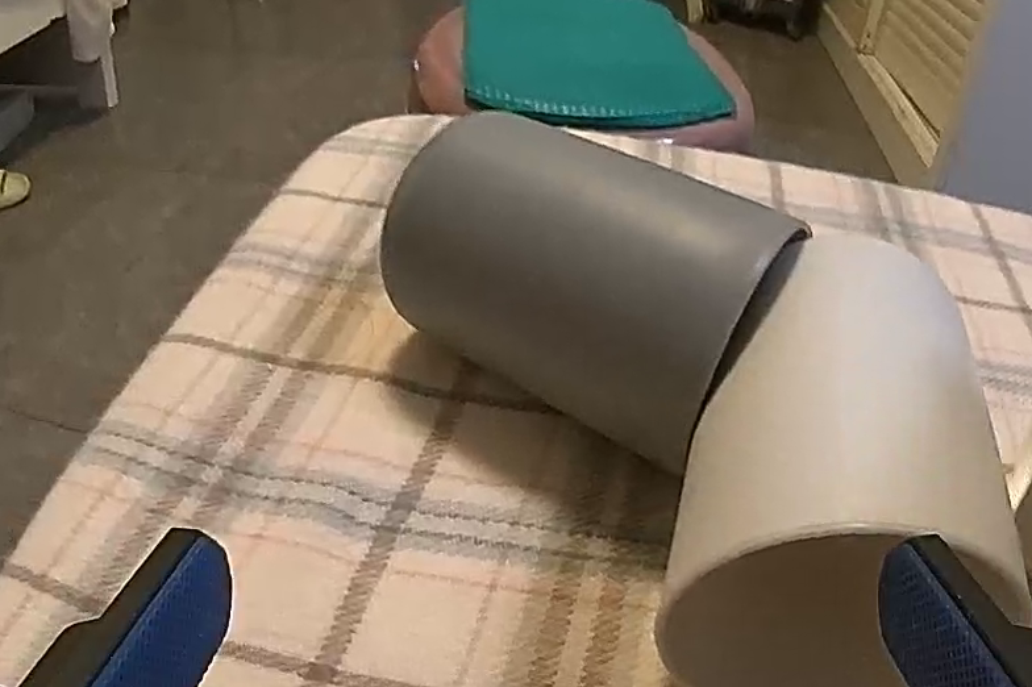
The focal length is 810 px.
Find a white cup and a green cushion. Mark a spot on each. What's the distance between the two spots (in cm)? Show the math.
White cup: pixel (841, 441), depth ~ 13.0 cm
Green cushion: pixel (564, 54), depth ~ 57.7 cm
Gap across the image ~ 21.5 cm
Depth gap = 57.7 - 13.0 = 44.7 cm
Straight-line distance = sqrt(gap across the image**2 + depth gap**2) = sqrt(21.5**2 + 44.7**2) = 49.6 cm
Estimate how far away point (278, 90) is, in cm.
161.8
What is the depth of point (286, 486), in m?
0.193
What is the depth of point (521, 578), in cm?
18.0
